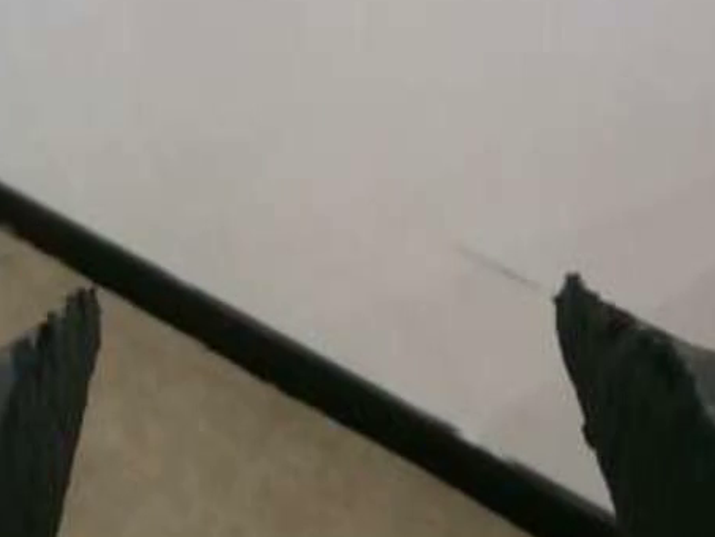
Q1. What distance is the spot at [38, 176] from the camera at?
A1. 959 millimeters.

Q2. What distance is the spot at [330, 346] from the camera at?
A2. 860 millimeters.

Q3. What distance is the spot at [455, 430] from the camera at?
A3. 827 millimeters.

